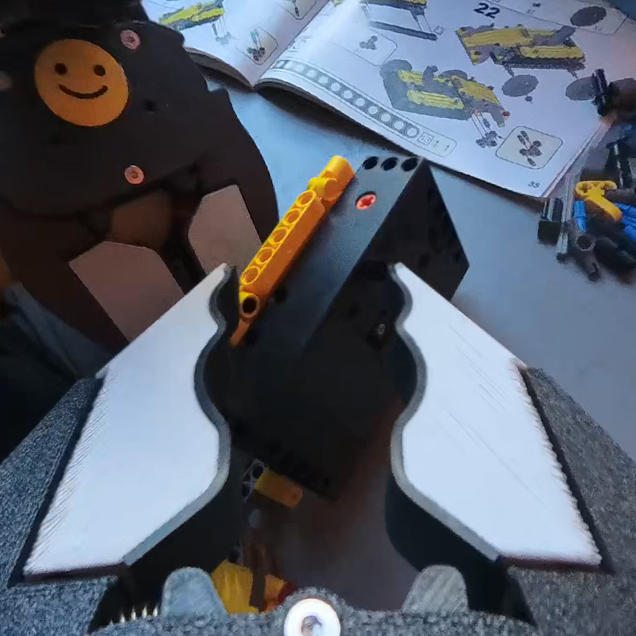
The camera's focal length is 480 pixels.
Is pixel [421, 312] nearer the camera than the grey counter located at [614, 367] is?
yes
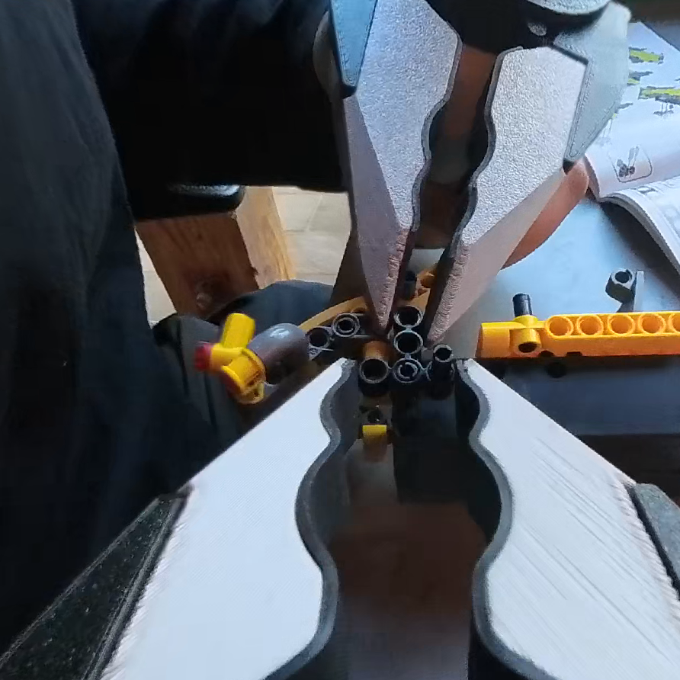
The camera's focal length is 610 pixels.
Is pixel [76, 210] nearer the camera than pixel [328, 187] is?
yes
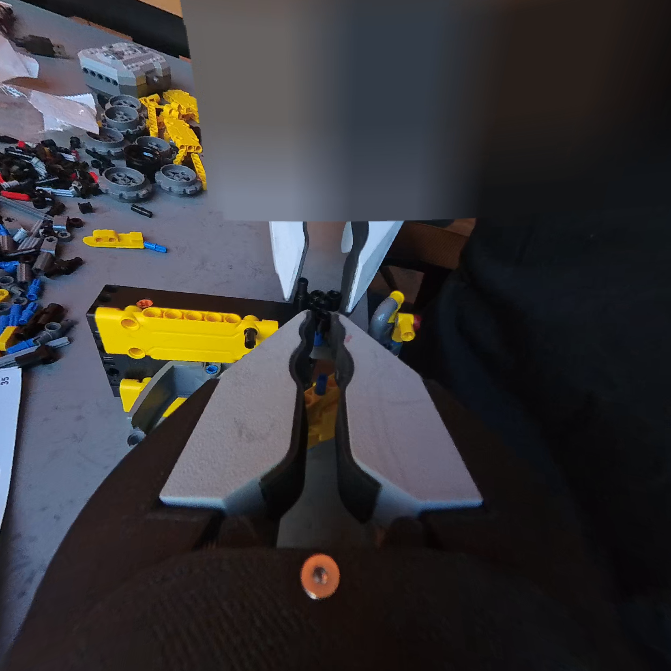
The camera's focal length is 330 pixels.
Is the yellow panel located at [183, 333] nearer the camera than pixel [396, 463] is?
no
